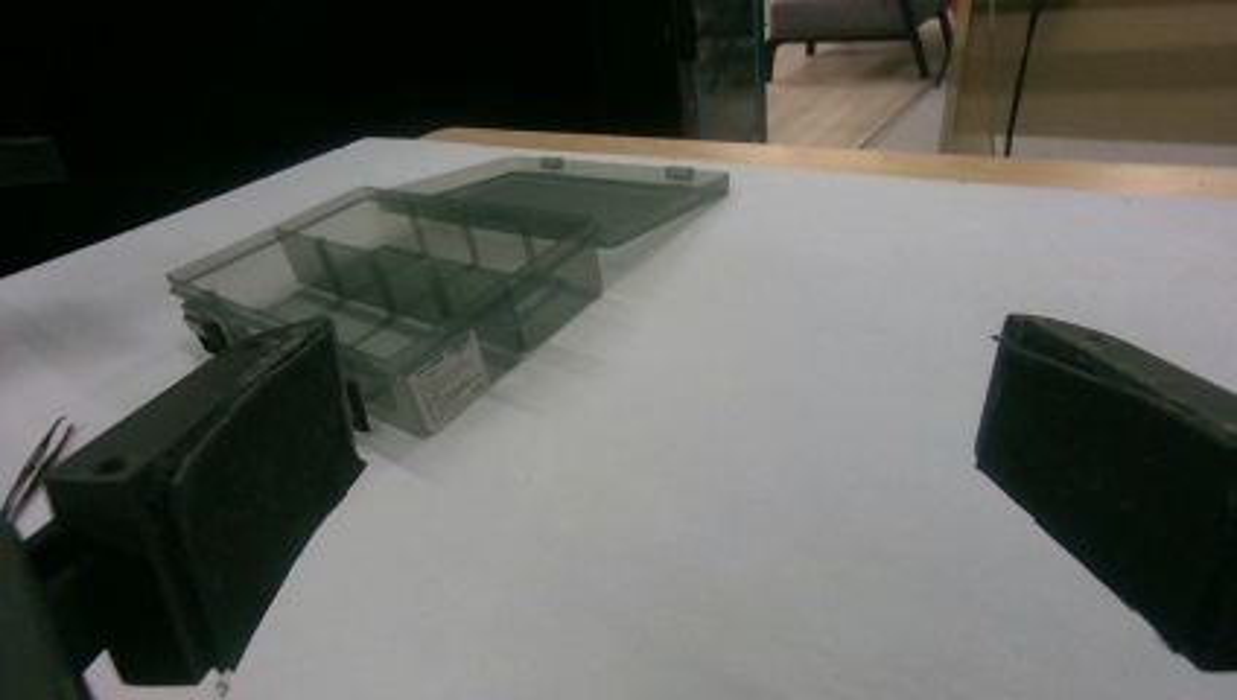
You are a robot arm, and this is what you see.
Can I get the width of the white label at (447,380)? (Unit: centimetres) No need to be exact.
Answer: 3cm
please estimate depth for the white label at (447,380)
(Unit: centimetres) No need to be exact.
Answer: 25cm
